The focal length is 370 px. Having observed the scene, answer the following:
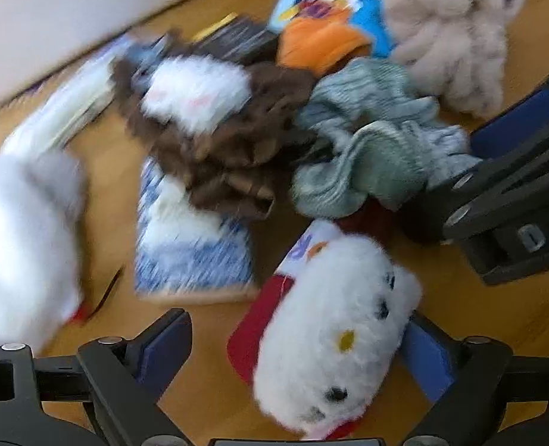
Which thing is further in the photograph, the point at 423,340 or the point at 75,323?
the point at 75,323

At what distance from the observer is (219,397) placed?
13.4cm

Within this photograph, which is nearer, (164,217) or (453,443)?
(453,443)

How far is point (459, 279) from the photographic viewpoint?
14.6 centimetres

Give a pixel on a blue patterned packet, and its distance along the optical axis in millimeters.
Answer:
(195, 250), 138 millimeters

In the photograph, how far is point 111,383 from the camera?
0.243ft

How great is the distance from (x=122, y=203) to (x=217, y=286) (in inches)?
2.46

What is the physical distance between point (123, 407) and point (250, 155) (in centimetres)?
8.7

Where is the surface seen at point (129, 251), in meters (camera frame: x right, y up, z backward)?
(-0.064, -0.013, -0.152)

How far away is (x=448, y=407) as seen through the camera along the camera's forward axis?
6.4 centimetres

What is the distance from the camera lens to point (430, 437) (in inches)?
2.21

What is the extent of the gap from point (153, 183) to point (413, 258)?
0.372 feet

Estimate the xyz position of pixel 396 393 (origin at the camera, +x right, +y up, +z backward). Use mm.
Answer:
(49, -70, -132)

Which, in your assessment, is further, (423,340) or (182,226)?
(182,226)

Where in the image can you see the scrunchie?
(369,143)

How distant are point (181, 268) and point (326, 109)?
3.15 inches

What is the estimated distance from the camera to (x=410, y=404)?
130mm

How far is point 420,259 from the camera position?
14.9 centimetres

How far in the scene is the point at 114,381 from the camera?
7.5cm
